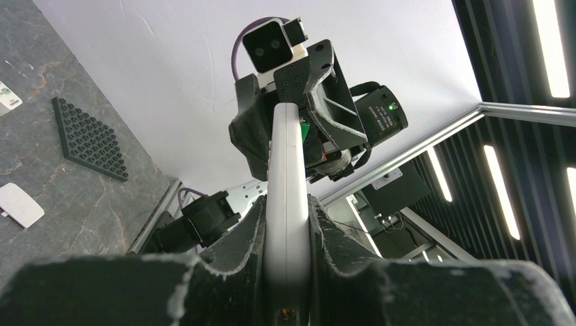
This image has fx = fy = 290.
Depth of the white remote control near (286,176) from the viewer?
Around 4.9 inches.
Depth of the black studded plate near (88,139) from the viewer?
Around 19.8 inches.
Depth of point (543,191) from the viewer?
Around 99.7 inches.
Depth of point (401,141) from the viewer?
Around 36.3 inches.
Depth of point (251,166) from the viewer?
Around 8.4 inches.
